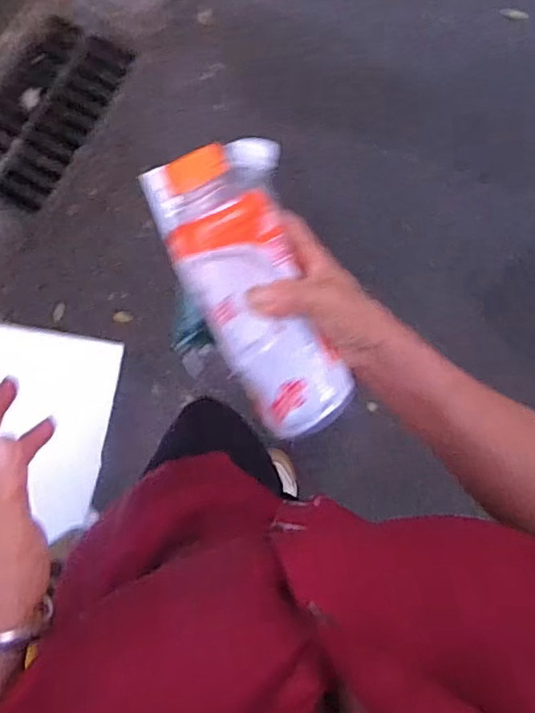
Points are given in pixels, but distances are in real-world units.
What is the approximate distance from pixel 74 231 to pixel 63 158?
0.575ft

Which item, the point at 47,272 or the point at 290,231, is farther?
the point at 47,272

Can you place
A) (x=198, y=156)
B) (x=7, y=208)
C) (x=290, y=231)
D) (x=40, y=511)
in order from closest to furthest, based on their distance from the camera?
(x=198, y=156) → (x=290, y=231) → (x=40, y=511) → (x=7, y=208)

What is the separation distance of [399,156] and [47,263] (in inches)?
34.45

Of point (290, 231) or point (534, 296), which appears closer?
point (290, 231)

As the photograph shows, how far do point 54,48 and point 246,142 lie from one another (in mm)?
1166

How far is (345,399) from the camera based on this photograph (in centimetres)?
39.5

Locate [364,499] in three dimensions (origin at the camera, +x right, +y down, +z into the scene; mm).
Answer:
(215, 306, 1324)

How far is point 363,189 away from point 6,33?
0.93 metres

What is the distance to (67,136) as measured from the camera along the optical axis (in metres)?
1.27

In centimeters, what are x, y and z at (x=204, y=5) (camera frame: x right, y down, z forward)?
(-15.1, -84.5, 127.3)

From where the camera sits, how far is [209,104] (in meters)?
1.30

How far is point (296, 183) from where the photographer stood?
55.98 inches

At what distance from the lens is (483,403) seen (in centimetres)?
38.8

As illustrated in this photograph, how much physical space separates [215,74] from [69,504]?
0.99m

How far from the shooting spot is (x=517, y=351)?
4.765 feet

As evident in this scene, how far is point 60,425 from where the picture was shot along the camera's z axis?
1117mm

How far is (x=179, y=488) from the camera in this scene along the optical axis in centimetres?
55.8

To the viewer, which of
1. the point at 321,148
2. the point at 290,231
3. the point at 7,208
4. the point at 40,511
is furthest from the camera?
the point at 321,148

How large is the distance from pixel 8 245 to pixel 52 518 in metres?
0.59

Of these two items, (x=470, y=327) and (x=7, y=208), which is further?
(x=470, y=327)

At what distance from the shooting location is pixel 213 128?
4.277 ft

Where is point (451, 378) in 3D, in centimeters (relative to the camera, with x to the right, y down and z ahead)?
(12.6, 1.3, 39.7)
